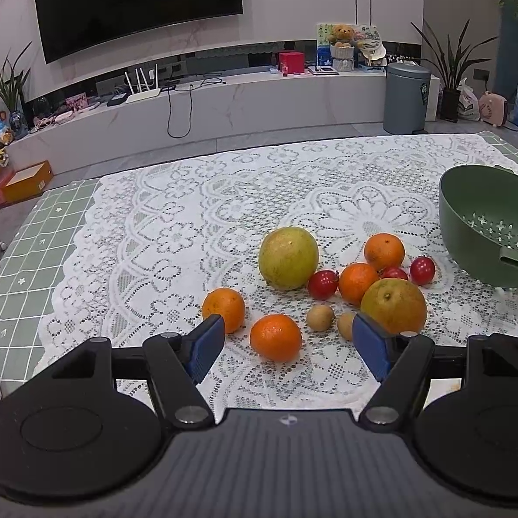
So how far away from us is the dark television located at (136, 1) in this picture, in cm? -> Depth: 127.7 centimeters.
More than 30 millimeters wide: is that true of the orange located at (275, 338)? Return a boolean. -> true
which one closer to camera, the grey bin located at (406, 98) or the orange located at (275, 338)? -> The orange is nearer.
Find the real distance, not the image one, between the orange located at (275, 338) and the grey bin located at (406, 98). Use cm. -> Just about 170.4 centimeters.
